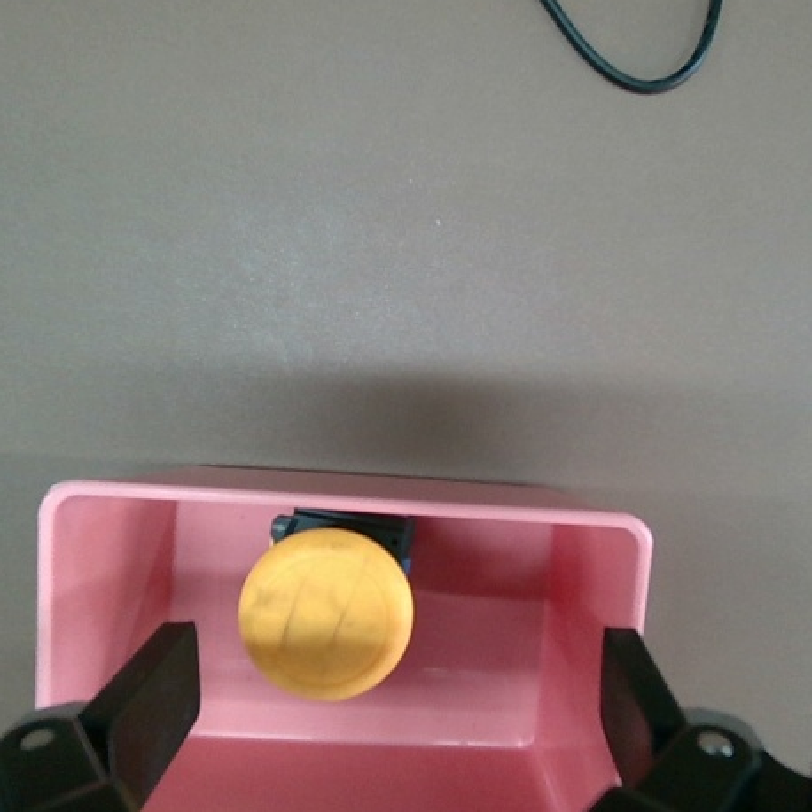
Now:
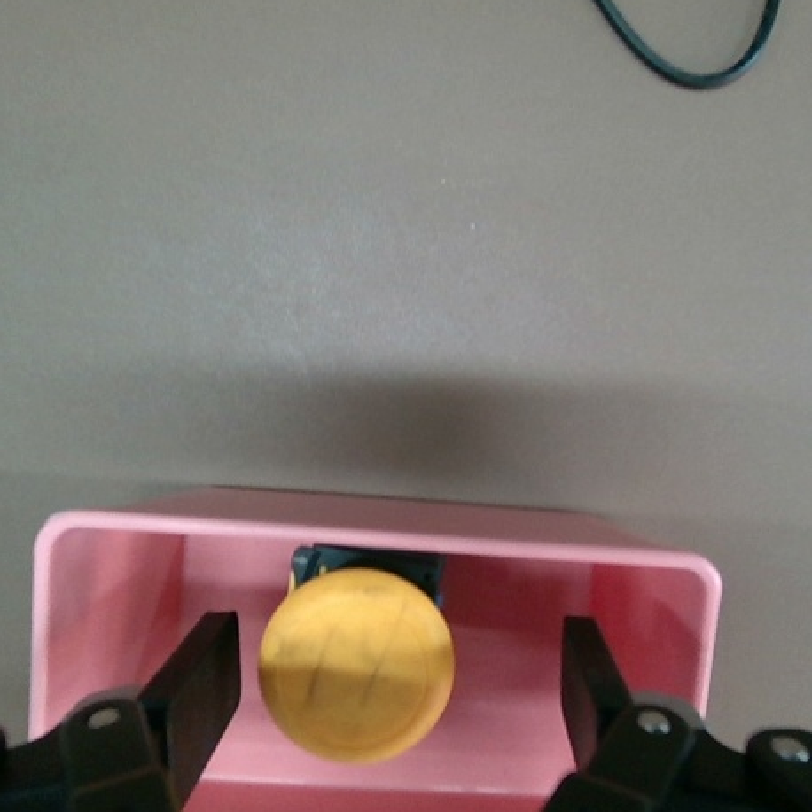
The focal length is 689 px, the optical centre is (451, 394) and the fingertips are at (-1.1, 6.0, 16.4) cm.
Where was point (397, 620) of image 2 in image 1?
[360, 571]
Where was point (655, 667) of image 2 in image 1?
[597, 615]
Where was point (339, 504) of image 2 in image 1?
[315, 475]
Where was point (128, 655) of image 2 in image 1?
[126, 614]
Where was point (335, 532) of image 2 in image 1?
[311, 499]
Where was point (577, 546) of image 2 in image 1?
[527, 509]
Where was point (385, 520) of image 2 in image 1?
[358, 490]
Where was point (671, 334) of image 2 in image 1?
[624, 320]
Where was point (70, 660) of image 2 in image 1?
[72, 620]
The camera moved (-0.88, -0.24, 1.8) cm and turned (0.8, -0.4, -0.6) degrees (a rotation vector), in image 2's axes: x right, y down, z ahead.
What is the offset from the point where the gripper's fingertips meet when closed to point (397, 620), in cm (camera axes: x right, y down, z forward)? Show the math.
Same point in image 1: (360, 571)
Lens distortion: small
With the camera's turn undone = (360, 571) rotated by (-0.8, 0.4, 0.6) degrees = (363, 580)
Parallax in y = 580 − 620 = -40 px
Pixels from centre = 580 − 394 = 186 px
Depth = (focal length × move down − pixels from centre × move ahead) / parallax = (689 × (-0.24) − 186 × 1.8) / (-40) = (-165.36 − 334.8) / (-40) = -500.16 / (-40) = 12.5 cm
Right of the camera = (x − centre x) × depth / focal length = (397 − 451) × 12.5 / 689 = -1.0 cm
Down from the camera = (y − centre y) × depth / focal length = (620 − 394) × 12.5 / 689 = 4.1 cm
Offset = (right, down, depth) − fingertips = (-1.0, 4.1, 12.5) − (-1.1, 6.0, 16.4) = (0.1, -1.9, -3.9) cm
Would closing now pinch that exact spot? no
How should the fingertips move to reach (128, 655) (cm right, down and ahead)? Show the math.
Same point in image 1: (126, 614)
Lens distortion: small
With the camera's turn undone = (126, 614) rotated by (-0.8, 0.4, 0.6) degrees = (128, 621)
Parallax in y = 621 − 655 = -34 px
Pixels from centre = 621 − 394 = 227 px
Depth = (focal length × move down − pixels from centre × move ahead) / parallax = (689 × (-0.24) − 227 × 1.8) / (-34) = (-165.36 − 408.6) / (-34) = -573.96 / (-34) = 16.9 cm
Right of the camera = (x − centre x) × depth / focal length = (128 − 451) × 16.9 / 689 = -7.9 cm
Down from the camera = (y − centre y) × depth / focal length = (655 − 394) × 16.9 / 689 = 6.4 cm
Offset = (right, down, depth) − fingertips = (-7.9, 6.4, 16.9) − (-1.1, 6.0, 16.4) = (-6.8, 0.4, 0.5) cm
Would closing now pinch that exact spot? no
